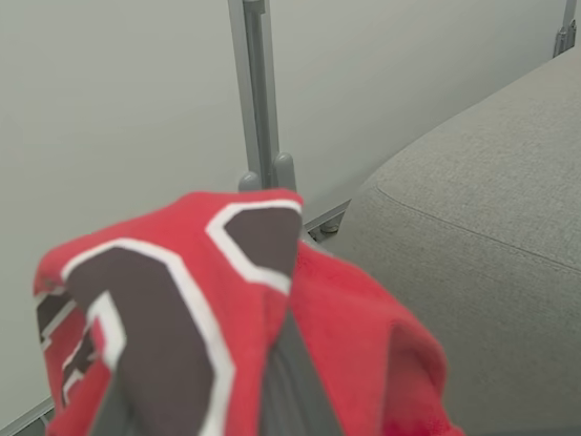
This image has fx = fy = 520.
**Compute the depth of the spot at pixel <572, 234> in camera coordinates. (Unit: centimetres) A rough figure will do. Write numbers in words.**
forty-three centimetres

**Compute the depth of the spot at pixel <494, 110> in camera coordinates. (Unit: centimetres) A rough figure will do. Write numbers in words.**
sixty-four centimetres

**Compute the depth of the spot at pixel <532, 21> in camera coordinates. (Unit: centimetres) A rough figure will do. Write numbers in words.**
one hundred twenty-seven centimetres

**Compute the depth of the spot at pixel <323, 173> in camera coordinates. (Unit: centimetres) A rough figure will do. Write numbers in words.**
ninety-two centimetres

**Compute the depth of the spot at pixel <527, 195> in camera coordinates. (Unit: centimetres) A rough figure will do. Write numbers in words.**
forty-seven centimetres

